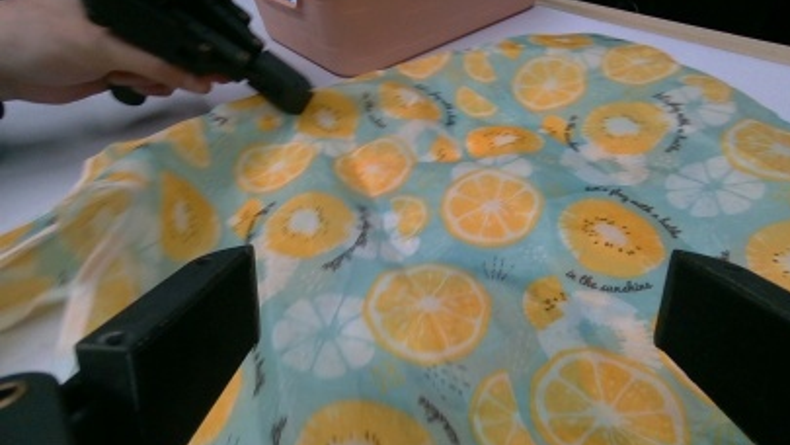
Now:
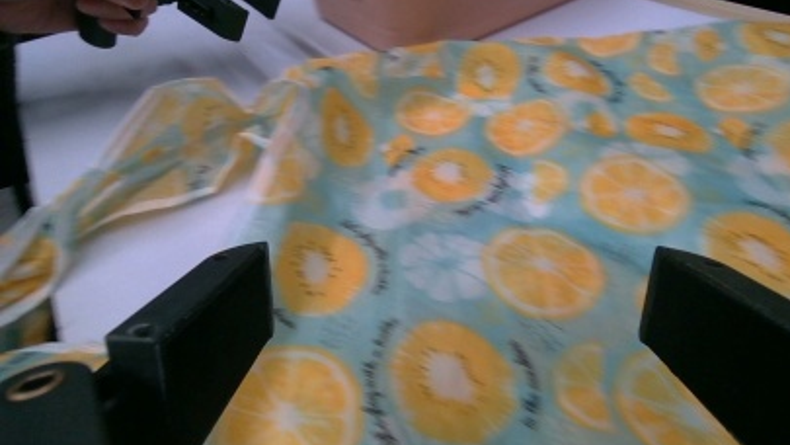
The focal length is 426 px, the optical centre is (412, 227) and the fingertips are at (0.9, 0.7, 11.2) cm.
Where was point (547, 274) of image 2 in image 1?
[434, 312]
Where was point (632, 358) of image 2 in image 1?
[539, 373]
